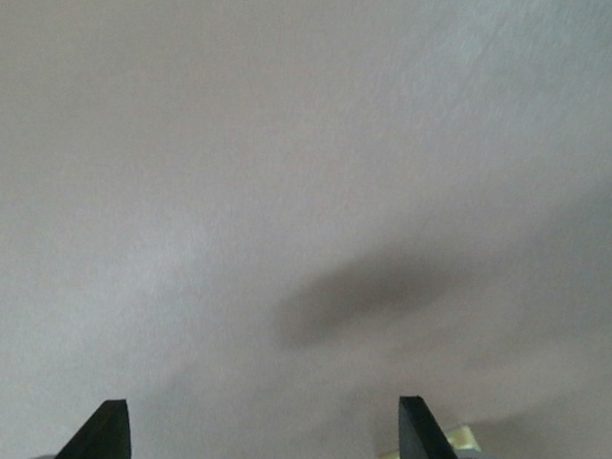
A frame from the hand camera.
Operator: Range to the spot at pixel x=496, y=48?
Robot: Roughly 0.173 m from the viewpoint.
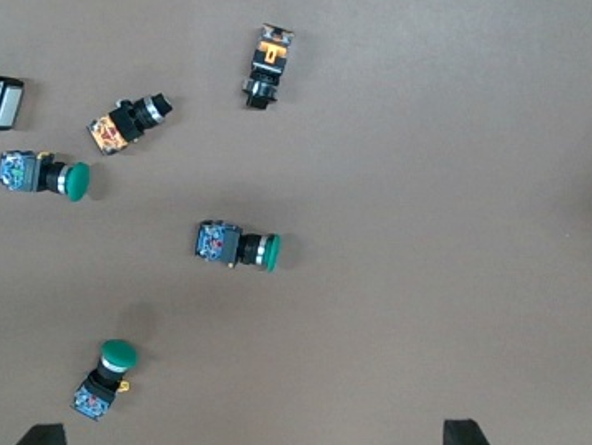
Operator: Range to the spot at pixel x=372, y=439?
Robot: Roughly 0.687 m from the viewpoint.
